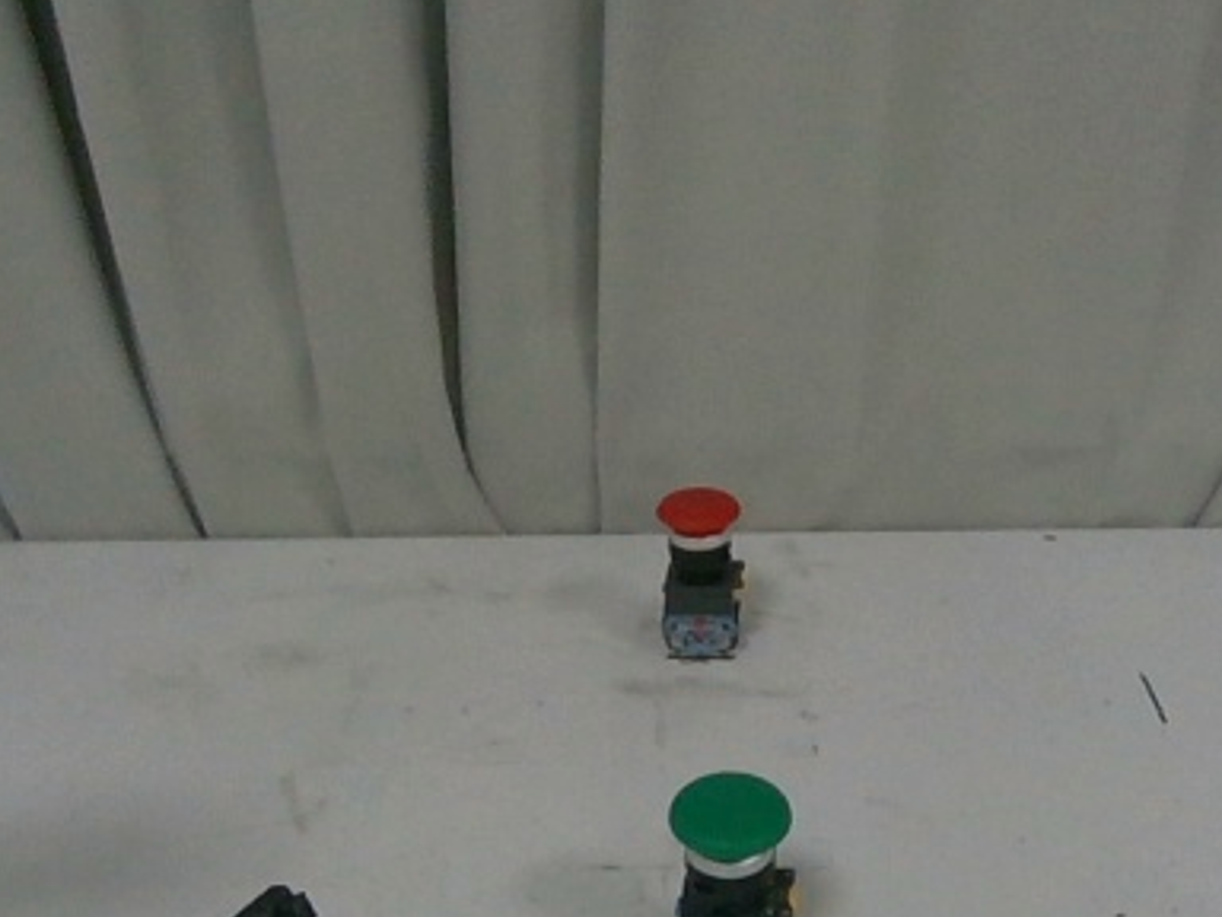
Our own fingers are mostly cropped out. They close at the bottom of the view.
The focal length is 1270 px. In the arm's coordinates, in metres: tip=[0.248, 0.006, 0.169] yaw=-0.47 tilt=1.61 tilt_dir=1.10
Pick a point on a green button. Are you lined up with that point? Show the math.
Green button: pixel (727, 896)
Spot straight below the gripper: below the picture
Offset right in the picture: about 0.002 m
Offset up in the picture: about 0.232 m
Picture right, in the arm's axes = (cos(yaw), sin(yaw)) = (cos(-0.47), sin(-0.47)) = (0.892, -0.453)
Picture up, in the arm's axes = (-sin(yaw), cos(yaw)) = (0.453, 0.892)
Move = offset right * picture right + offset up * picture up = 0.002 * (0.892, -0.453) + 0.232 * (0.453, 0.892) = (0.107, 0.206) m
Goal = tip + move = (0.248, 0.006) + (0.107, 0.206) = (0.355, 0.212) m
Distance to move = sqrt(0.107^2 + 0.206^2) = 0.232 m
Lined up (within 0.02 m)? 0.232 >= 0.02, so no
